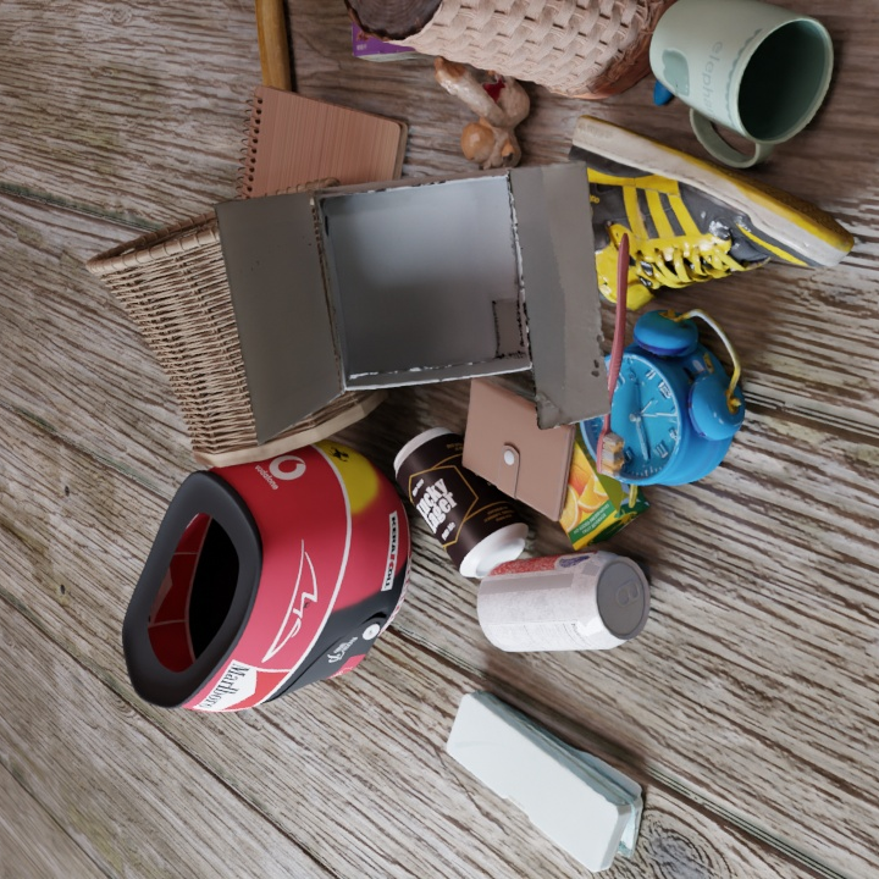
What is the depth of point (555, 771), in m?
0.956
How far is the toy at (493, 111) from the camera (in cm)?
92.7
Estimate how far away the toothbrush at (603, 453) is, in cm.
79.8
